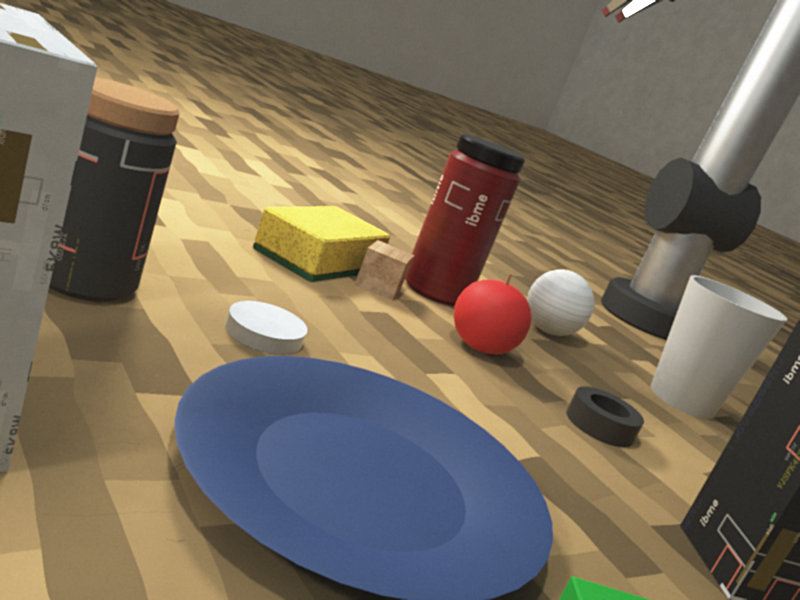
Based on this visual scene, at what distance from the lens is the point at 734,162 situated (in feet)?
2.759

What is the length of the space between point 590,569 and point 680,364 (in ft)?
1.076

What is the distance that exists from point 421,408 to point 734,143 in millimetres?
571

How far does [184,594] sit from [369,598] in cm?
7.7

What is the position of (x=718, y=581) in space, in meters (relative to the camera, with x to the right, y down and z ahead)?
(0.180, 0.159, 0.423)

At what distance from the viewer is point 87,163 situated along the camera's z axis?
431 mm

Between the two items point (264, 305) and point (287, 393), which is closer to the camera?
point (287, 393)

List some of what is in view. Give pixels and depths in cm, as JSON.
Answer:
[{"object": "jar", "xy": [115, 192], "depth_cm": 43.9}, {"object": "sponge", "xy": [316, 241], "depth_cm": 63.2}]

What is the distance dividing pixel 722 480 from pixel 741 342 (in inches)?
9.12

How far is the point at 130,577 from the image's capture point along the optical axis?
279 millimetres

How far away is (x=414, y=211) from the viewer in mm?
1064

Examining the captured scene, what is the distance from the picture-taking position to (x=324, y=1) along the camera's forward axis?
12.127 feet

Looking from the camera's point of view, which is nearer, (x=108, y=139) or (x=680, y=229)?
(x=108, y=139)

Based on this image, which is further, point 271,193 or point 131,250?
point 271,193

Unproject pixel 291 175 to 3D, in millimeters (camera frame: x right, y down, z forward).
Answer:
(-144, -165, 996)

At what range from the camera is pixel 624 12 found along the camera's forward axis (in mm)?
1306

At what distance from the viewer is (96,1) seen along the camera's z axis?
220.1 centimetres

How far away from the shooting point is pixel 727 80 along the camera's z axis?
151.83 inches
